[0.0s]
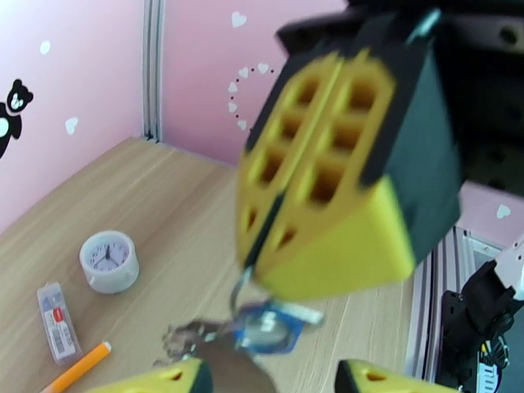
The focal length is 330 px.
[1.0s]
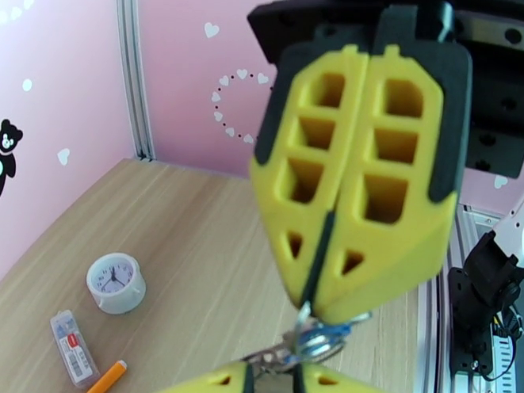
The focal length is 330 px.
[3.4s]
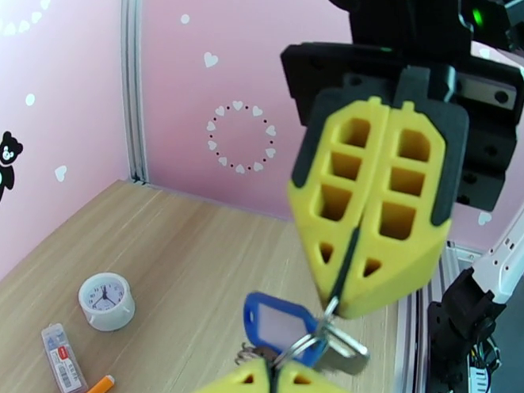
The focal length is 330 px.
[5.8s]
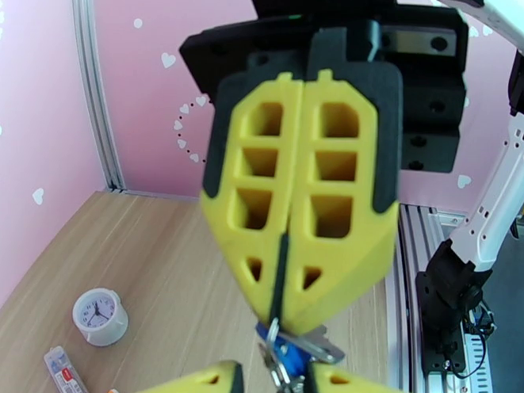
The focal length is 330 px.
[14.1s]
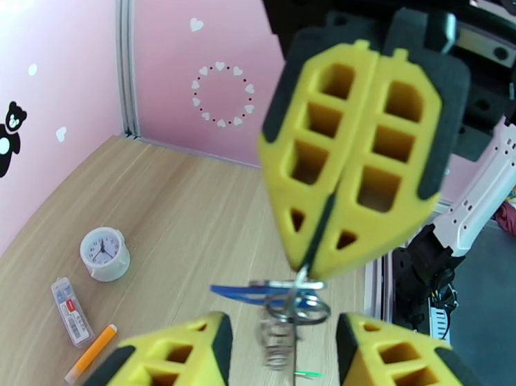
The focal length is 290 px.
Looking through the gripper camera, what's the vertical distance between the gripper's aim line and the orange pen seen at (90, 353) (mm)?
To bring the jaws onto the orange pen seen at (90, 353) vertically in the wrist view, the gripper should travel 258 mm down.

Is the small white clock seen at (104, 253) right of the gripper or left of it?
Relative to my fingers, the small white clock seen at (104, 253) is on my left.

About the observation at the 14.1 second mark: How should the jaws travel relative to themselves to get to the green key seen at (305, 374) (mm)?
Reaching the green key seen at (305, 374) means the fingers travel 28 mm to the right, 305 mm down and 115 mm forward.

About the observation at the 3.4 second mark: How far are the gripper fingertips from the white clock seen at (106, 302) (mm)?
The distance from the fingertips to the white clock seen at (106, 302) is 440 mm.

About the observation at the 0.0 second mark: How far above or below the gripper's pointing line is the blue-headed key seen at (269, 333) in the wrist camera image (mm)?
In gripper coordinates, the vertical delta from the gripper's pointing axis to the blue-headed key seen at (269, 333) is 15 mm up.

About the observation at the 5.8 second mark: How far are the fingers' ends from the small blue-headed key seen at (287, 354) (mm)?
Straight-line range from the fingertips to the small blue-headed key seen at (287, 354): 15 mm.

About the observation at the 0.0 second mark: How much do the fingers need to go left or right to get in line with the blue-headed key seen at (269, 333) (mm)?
The left-right offset of the blue-headed key seen at (269, 333) with respect to the end effector is 3 mm to the left.

